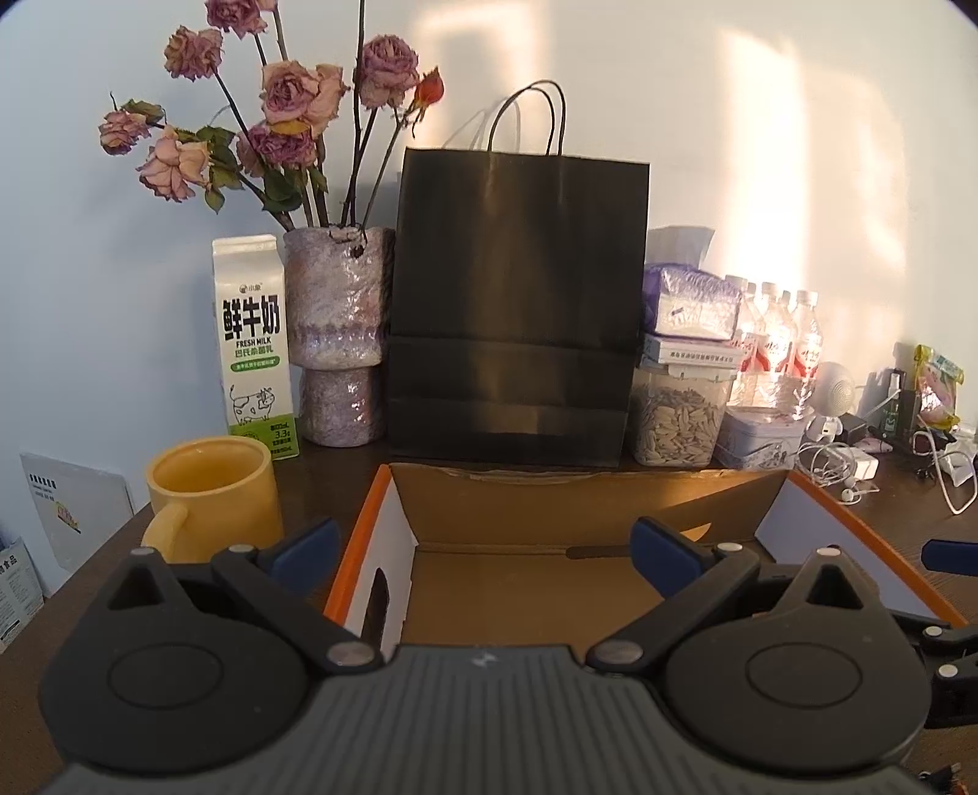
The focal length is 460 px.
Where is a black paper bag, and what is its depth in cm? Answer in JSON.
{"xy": [518, 296], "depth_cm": 44.9}
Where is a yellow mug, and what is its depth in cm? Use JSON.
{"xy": [205, 520], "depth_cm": 23.7}
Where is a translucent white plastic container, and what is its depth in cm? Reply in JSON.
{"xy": [677, 404], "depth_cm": 46.8}
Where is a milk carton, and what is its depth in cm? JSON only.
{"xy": [249, 277], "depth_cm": 38.5}
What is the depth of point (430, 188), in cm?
41.9
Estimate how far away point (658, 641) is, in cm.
6.1
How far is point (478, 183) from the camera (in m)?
0.422
